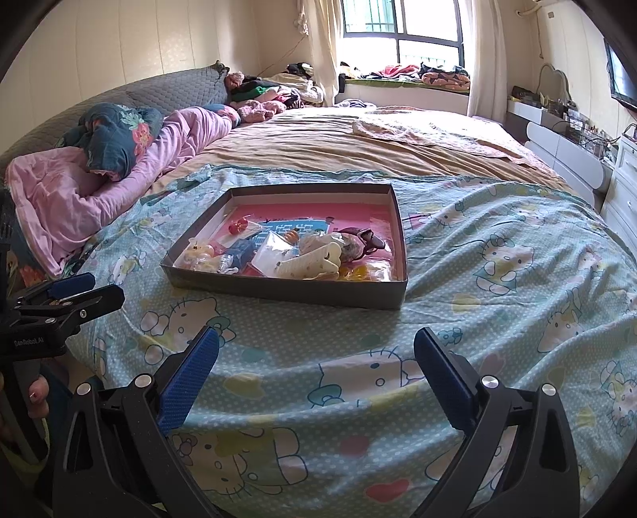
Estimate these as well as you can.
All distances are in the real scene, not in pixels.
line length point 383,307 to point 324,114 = 1.395 metres
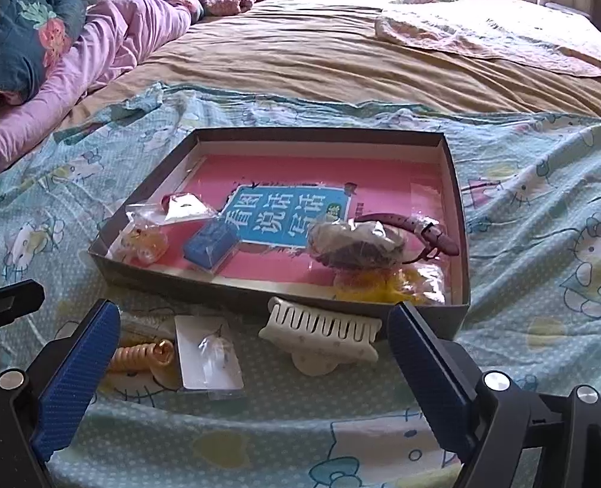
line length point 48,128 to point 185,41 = 0.652 metres
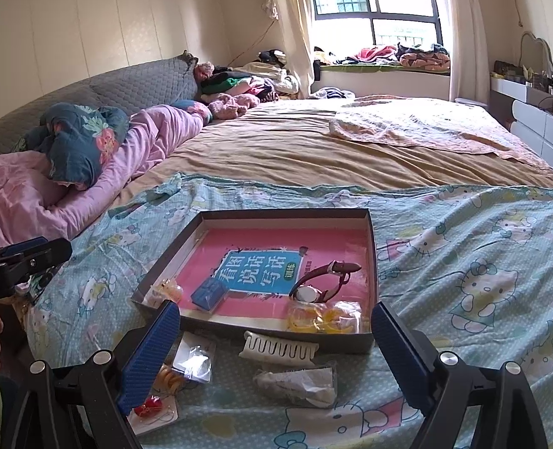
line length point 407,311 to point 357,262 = 0.109 metres
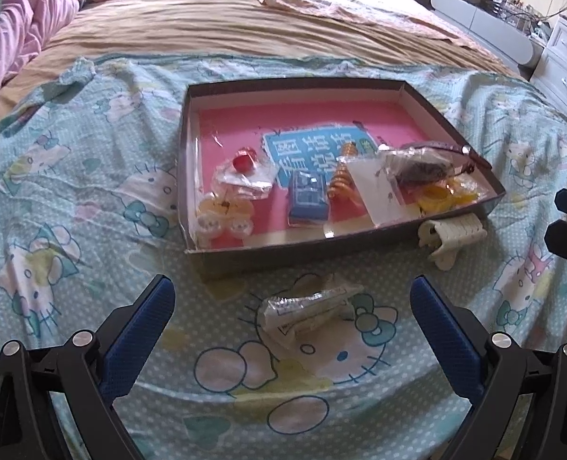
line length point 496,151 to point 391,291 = 0.281 metres
